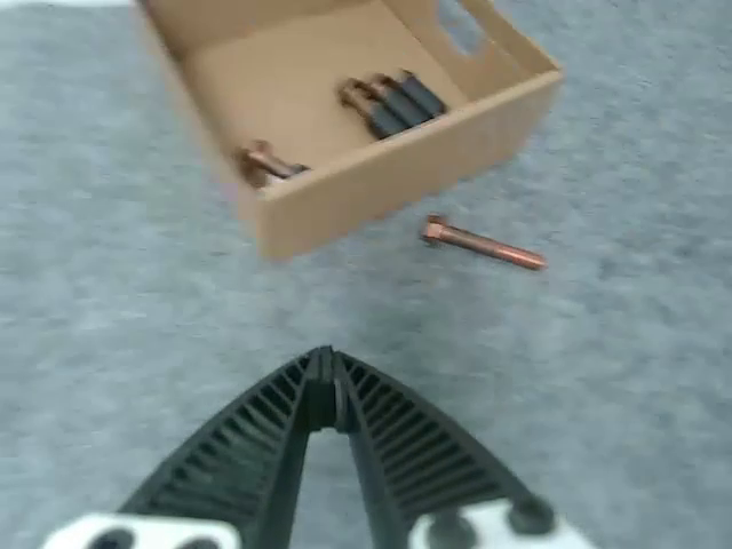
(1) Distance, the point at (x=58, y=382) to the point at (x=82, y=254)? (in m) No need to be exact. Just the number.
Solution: 0.07
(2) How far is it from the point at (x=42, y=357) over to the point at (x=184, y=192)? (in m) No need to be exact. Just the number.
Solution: 0.12
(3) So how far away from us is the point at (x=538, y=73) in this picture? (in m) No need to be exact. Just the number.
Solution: 0.31
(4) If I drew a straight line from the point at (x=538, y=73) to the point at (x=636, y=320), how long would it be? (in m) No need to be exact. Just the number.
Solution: 0.16
